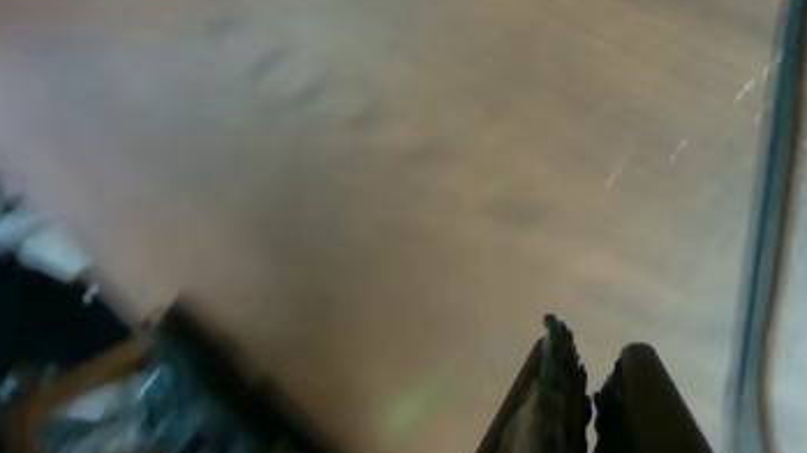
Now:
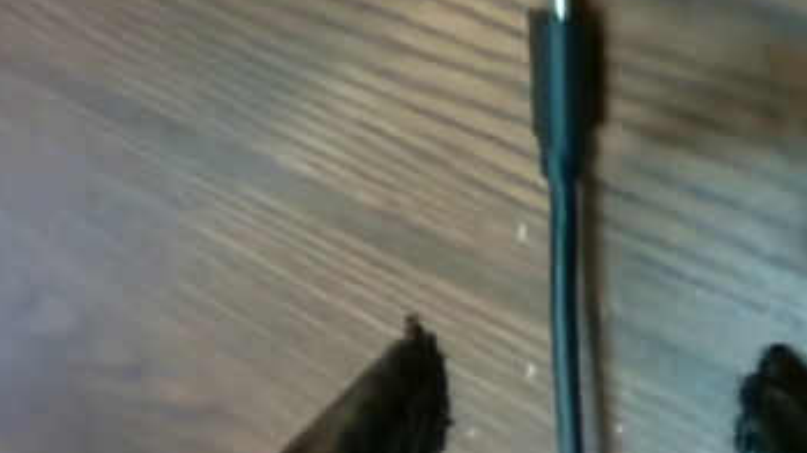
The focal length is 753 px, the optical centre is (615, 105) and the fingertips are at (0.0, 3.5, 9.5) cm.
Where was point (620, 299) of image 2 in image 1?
out of view
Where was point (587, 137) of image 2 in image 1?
out of view
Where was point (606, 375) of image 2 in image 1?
out of view
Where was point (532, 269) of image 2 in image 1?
[758, 9]
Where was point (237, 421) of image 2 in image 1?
[455, 158]
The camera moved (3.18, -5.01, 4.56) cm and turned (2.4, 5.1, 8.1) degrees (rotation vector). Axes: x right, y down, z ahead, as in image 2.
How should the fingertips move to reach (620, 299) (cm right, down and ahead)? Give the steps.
Same point in image 1: out of view, so can't triangulate
Estimated depth ≈ 13.0 cm
Right of the camera = (x - centre x) * depth / focal length = (620 - 615) * 13.0 / 753 = 0.1 cm
Down from the camera = (y - centre y) * depth / focal length = (299 - 105) * 13.0 / 753 = 3.3 cm
Offset = (right, down, depth) - fingertips = (0.1, 3.3, 13.0) - (0.0, 3.5, 9.5) = (0.1, -0.2, 3.5) cm
Would the fingertips close on that exact spot? no
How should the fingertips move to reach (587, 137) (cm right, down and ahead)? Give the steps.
Same point in image 1: out of view, so can't triangulate
Estimated depth ≈ 12.1 cm
Right of the camera = (x - centre x) * depth / focal length = (587 - 615) * 12.1 / 753 = -0.4 cm
Down from the camera = (y - centre y) * depth / focal length = (137 - 105) * 12.1 / 753 = 0.5 cm
Offset = (right, down, depth) - fingertips = (-0.4, 0.5, 12.1) - (0.0, 3.5, 9.5) = (-0.4, -3.0, 2.6) cm
Would the fingertips close on that exact spot? no
